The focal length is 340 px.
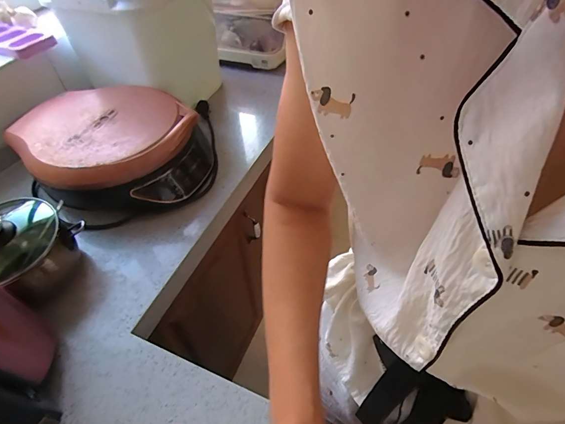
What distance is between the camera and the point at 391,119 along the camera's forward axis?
210 mm

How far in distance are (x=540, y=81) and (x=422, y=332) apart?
176 mm

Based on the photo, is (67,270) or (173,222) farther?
(173,222)

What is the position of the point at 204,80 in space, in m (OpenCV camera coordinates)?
(-0.213, -0.356, 0.926)

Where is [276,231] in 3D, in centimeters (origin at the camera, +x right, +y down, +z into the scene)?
(-0.6, 2.0, 35.4)

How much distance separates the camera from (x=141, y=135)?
0.664 meters

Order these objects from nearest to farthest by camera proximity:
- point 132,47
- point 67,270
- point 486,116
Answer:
point 486,116, point 67,270, point 132,47

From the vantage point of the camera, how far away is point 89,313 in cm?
56.0

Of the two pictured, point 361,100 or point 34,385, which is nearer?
point 361,100

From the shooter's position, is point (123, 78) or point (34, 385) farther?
point (123, 78)

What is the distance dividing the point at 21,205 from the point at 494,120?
70.7 cm

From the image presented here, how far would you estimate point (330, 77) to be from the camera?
0.662 ft

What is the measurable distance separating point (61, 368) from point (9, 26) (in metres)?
0.846

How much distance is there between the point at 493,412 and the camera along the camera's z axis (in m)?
0.304

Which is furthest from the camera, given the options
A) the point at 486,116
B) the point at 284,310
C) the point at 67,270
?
the point at 67,270

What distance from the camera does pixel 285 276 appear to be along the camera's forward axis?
33.2cm

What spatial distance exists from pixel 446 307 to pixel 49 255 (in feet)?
1.865

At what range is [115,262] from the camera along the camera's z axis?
0.624 meters

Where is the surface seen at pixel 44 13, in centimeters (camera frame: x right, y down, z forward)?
(-67.0, -55.7, 95.9)

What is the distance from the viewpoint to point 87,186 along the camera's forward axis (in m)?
0.630

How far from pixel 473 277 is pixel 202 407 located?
0.410 m

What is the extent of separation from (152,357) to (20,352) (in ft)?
0.550

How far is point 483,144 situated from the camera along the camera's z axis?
0.168 meters
